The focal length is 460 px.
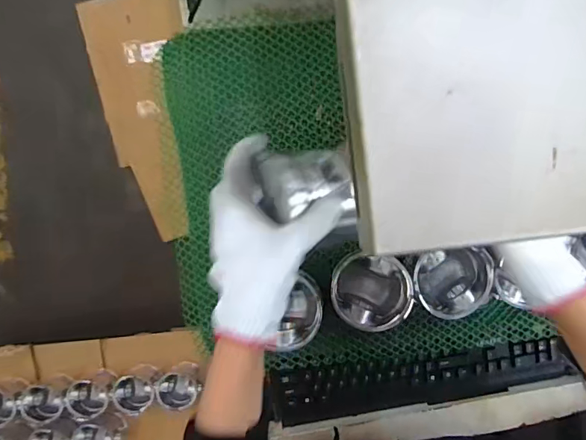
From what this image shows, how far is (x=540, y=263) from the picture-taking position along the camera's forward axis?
0.35m

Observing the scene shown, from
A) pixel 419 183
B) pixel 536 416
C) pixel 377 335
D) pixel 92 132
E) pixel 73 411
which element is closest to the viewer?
pixel 419 183

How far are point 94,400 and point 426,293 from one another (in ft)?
3.08

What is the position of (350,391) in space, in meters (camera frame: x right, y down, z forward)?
(0.087, 0.257, 0.658)

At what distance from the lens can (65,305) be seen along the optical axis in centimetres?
166.3

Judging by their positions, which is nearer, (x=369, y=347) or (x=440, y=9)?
(x=440, y=9)

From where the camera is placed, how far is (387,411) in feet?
2.17

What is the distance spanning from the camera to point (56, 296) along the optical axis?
5.396ft

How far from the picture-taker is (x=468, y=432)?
65.6cm

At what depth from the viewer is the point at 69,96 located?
59.87 inches

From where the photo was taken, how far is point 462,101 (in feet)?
0.49

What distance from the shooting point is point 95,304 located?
171.8cm

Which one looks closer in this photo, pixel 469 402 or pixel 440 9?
pixel 440 9

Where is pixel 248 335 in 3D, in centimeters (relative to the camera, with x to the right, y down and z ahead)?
(-3.3, 9.1, 35.6)

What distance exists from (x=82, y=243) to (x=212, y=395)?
1.46 m

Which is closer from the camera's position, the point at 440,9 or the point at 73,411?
the point at 440,9

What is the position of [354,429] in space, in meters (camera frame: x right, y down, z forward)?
(0.096, 0.322, 0.667)

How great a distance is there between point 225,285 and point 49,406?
996mm

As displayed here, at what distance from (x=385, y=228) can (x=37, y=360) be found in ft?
4.09

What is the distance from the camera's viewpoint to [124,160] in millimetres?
1442

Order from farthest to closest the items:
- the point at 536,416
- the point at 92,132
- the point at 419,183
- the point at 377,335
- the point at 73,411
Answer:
the point at 92,132, the point at 73,411, the point at 536,416, the point at 377,335, the point at 419,183

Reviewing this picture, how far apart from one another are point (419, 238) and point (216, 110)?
0.50 metres

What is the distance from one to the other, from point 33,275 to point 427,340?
1427 mm
